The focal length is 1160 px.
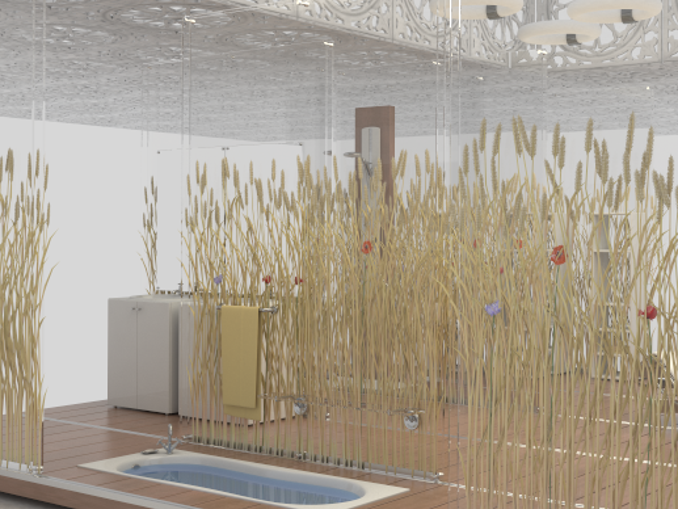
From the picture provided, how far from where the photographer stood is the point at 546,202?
4.31 meters

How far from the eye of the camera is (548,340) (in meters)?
4.31

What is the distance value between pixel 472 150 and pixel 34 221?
268cm

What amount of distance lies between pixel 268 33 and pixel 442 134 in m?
1.28

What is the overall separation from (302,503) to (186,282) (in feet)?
6.01

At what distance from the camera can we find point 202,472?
642cm

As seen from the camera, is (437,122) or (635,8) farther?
(437,122)

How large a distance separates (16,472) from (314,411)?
1.65 m

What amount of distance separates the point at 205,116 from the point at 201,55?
1.21ft

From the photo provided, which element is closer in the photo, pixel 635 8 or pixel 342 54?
pixel 635 8

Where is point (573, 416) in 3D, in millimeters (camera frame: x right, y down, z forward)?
(837, 579, 4259)

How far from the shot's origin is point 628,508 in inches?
163

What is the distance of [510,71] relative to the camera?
4382 millimetres

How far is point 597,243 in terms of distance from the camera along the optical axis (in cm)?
420

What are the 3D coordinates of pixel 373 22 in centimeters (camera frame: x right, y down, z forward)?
(18, -124, 624)

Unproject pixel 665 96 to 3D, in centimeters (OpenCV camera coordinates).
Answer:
(111, -54, 405)

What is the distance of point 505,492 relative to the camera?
442 cm

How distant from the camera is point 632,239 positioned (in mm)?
4123

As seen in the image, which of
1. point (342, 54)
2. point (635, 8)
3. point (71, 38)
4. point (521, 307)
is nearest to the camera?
point (635, 8)

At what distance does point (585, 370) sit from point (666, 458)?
0.40 metres

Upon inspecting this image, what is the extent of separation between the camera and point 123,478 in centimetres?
604

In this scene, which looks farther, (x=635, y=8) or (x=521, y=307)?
(x=521, y=307)

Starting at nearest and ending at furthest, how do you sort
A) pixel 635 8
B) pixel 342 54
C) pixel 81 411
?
pixel 635 8 < pixel 342 54 < pixel 81 411
